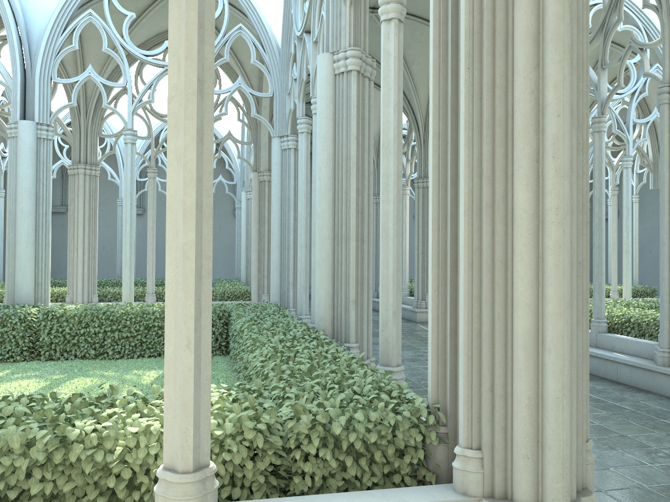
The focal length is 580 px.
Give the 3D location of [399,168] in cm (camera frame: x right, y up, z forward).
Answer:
(56, 72, 507)

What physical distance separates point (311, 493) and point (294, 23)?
8512 mm

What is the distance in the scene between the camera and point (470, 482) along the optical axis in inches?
110

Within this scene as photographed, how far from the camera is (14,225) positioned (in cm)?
1005

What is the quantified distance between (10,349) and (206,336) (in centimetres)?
818

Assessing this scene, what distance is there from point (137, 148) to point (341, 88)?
18642mm

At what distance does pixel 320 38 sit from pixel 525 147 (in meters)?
5.81

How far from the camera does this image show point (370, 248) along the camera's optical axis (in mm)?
6729

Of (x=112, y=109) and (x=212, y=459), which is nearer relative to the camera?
(x=212, y=459)

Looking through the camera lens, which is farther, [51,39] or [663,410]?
[51,39]

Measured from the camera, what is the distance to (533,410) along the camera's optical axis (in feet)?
8.85

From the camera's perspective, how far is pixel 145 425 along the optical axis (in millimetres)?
2878

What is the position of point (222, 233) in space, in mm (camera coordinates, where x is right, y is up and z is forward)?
(-5419, 832, 27857)

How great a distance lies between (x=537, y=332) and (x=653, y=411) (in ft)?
16.5

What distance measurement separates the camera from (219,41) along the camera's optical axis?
10862 mm

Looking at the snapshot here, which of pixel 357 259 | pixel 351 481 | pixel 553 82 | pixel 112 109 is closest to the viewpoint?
pixel 553 82

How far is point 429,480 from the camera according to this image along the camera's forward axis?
125 inches

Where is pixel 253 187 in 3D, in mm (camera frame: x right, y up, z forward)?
(-2190, 1715, 15598)

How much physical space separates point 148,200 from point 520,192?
44.6ft

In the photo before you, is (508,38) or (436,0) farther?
(436,0)

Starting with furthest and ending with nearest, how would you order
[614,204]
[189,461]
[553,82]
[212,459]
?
[614,204] → [212,459] → [553,82] → [189,461]

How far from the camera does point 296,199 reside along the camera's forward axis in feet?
36.0

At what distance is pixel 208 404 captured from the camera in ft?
8.46
